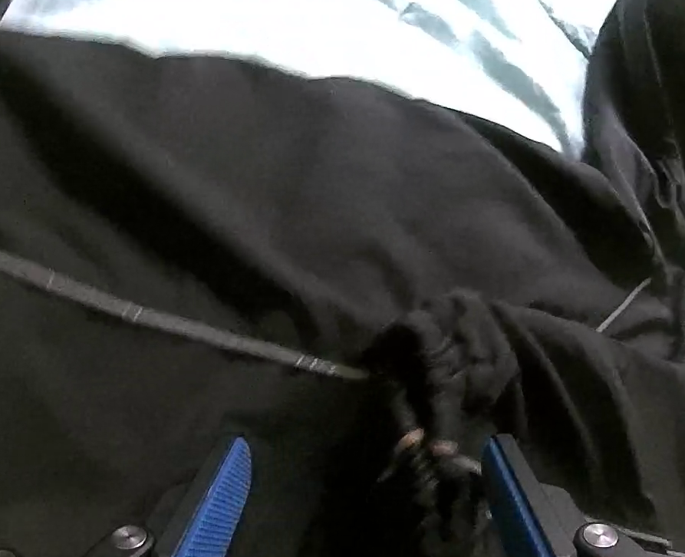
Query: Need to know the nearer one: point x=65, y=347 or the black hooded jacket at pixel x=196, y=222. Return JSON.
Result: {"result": "point x=65, y=347"}
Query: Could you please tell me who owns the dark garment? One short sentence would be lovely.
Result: I'm sorry, but the photo can't tell me who owns it.
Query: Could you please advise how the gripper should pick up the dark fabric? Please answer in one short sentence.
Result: Pinch a raised fold gently and lift slowly so the fabric doesn't snag or stretch.
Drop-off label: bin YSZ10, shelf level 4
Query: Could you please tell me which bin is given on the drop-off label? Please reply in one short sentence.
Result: The label gives bin YSZ10.
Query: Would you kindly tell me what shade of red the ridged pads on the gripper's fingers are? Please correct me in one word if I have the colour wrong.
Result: Blue.
